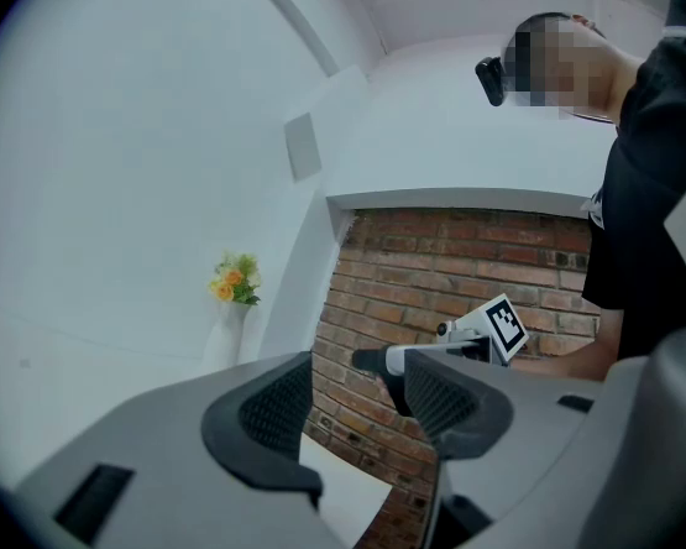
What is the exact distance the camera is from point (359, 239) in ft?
2.189

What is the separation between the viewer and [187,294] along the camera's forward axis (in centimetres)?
44.6

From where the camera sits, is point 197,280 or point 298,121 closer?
point 197,280

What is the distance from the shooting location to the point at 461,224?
1.601 feet

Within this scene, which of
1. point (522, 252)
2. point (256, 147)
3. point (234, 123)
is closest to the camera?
point (522, 252)

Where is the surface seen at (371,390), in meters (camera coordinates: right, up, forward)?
(0.076, -0.331, 0.483)

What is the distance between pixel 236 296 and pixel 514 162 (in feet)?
2.438

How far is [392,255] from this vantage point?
57.9 centimetres

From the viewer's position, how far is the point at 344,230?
2.282 ft

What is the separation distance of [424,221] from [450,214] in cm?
8.7

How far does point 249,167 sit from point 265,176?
0.062 m

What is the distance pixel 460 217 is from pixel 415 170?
7.96 inches

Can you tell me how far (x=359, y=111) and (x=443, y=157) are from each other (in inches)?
17.33

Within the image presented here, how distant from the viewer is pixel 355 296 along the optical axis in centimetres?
60.4

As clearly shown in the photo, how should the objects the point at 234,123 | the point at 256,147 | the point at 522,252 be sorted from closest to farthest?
1. the point at 522,252
2. the point at 234,123
3. the point at 256,147

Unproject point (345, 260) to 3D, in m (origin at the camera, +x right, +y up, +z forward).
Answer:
(0.008, 0.051, 0.669)

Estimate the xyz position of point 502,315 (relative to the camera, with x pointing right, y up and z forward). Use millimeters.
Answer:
(177, -49, 165)

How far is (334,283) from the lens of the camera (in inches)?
26.03

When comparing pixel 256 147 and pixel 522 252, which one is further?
pixel 256 147

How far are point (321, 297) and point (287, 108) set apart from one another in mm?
733

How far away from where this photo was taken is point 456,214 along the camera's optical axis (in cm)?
50.3

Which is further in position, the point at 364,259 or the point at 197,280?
the point at 364,259

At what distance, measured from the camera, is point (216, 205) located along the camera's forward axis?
0.475 m
